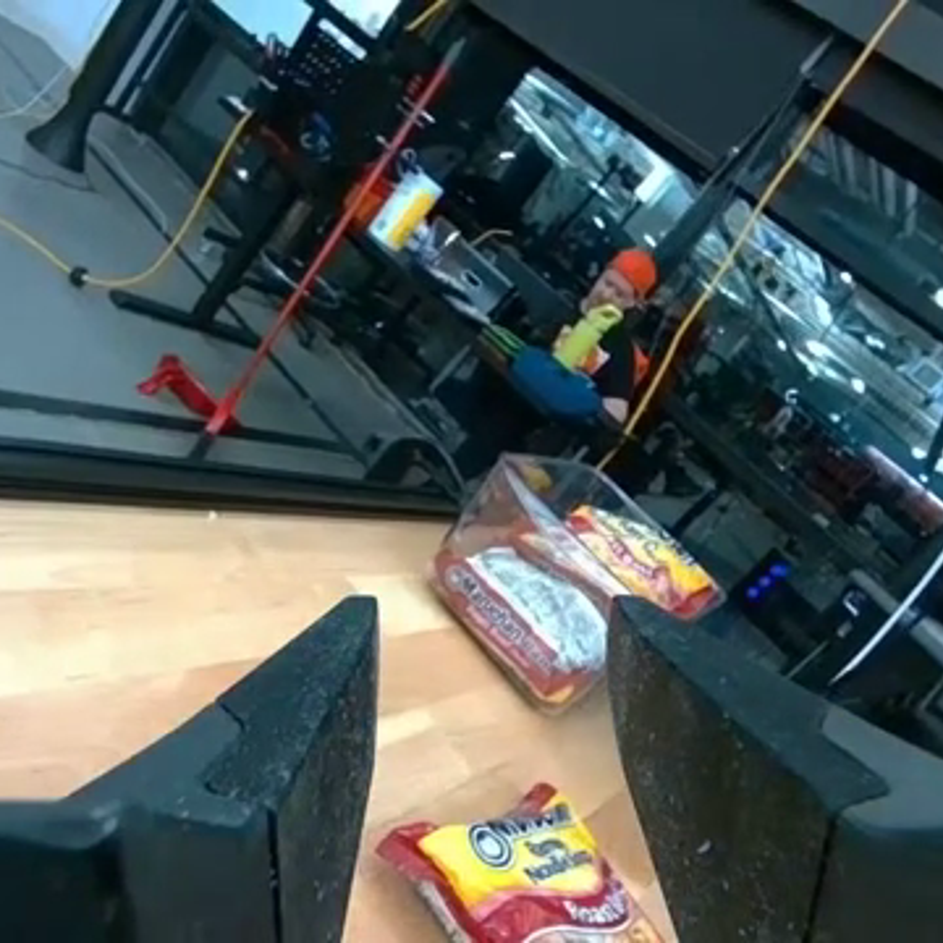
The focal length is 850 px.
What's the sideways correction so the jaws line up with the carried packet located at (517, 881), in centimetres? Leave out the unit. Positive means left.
-3.2
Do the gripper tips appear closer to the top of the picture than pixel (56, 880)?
yes
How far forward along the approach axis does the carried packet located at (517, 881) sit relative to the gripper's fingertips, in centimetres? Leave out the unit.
17.0
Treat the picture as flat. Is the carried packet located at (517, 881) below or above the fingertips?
below
